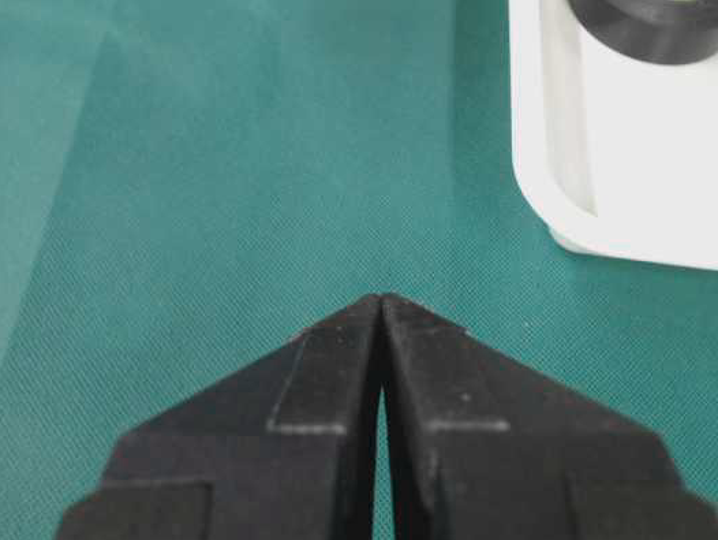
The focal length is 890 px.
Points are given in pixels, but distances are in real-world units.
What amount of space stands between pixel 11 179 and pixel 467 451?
0.249 m

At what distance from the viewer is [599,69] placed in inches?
13.64

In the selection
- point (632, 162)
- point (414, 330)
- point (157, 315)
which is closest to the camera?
point (414, 330)

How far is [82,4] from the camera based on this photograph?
33.4cm

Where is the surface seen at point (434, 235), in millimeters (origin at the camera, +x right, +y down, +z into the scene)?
(26, -12, 300)

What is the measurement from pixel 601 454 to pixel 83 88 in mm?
270

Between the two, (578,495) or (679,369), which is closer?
(578,495)

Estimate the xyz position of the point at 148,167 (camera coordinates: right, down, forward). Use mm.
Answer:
(-71, -34, 300)

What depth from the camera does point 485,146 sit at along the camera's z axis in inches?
12.69

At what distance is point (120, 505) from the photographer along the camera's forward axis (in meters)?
0.079

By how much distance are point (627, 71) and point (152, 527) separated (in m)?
0.313

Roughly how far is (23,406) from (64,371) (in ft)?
0.049

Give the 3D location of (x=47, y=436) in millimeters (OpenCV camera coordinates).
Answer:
(-88, 47, 249)

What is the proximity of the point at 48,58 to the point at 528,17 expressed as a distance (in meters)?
0.169

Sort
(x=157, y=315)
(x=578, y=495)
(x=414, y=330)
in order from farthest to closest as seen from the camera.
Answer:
(x=157, y=315) → (x=414, y=330) → (x=578, y=495)

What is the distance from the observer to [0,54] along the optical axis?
31.7 centimetres

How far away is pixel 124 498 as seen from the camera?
0.080 m

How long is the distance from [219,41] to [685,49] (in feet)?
0.586

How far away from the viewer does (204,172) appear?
302 mm

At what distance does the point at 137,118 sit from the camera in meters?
0.310

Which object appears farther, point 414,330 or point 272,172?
point 272,172

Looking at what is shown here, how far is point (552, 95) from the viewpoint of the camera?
0.335 meters

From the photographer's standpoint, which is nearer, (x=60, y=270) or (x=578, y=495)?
(x=578, y=495)
